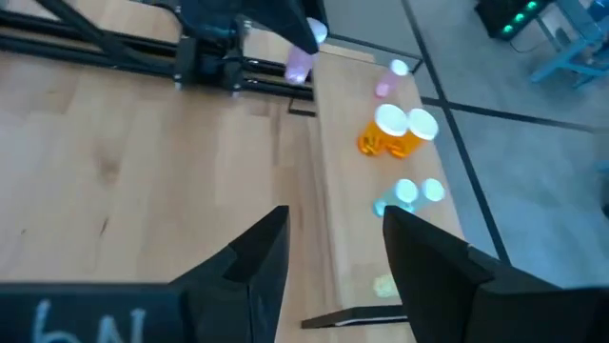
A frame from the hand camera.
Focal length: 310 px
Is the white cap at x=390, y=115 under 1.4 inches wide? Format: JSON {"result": false}
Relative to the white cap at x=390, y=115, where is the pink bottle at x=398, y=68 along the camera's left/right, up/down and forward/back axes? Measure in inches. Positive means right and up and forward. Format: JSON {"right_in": 1.2, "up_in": 3.3, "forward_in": 2.6}
